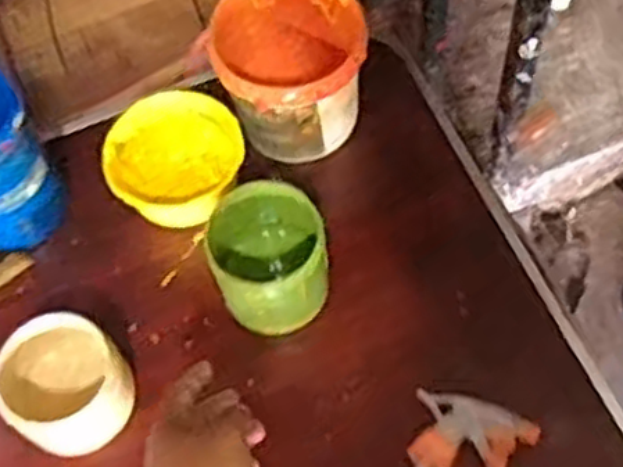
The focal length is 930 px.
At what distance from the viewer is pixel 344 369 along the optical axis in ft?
2.54

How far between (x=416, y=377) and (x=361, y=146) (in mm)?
206

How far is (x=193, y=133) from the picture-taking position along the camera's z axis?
804 millimetres

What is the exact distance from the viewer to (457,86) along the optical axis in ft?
4.84

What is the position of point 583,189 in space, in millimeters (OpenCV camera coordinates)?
(431, -71, 1472)

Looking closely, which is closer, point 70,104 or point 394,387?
point 394,387

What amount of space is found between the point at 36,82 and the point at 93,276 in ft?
2.88

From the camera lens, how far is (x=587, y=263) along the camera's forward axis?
4.860ft

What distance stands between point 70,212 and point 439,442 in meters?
0.38

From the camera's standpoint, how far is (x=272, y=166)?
82.3 cm

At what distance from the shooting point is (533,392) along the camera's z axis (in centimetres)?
72.4

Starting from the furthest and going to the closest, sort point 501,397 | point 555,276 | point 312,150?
point 555,276
point 312,150
point 501,397

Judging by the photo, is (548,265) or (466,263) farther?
(548,265)

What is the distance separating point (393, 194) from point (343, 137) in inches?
2.69

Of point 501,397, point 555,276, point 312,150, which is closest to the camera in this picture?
point 501,397

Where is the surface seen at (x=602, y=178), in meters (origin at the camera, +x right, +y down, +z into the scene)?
(0.466, -0.089, 1.483)

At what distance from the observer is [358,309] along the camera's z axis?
783mm

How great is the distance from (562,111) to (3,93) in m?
1.00

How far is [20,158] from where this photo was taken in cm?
72.8

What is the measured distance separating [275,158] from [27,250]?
229 mm

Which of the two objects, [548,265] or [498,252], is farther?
[548,265]

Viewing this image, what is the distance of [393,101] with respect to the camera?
2.675 feet

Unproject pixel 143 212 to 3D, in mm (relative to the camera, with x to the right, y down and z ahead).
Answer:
(-139, -17, 773)
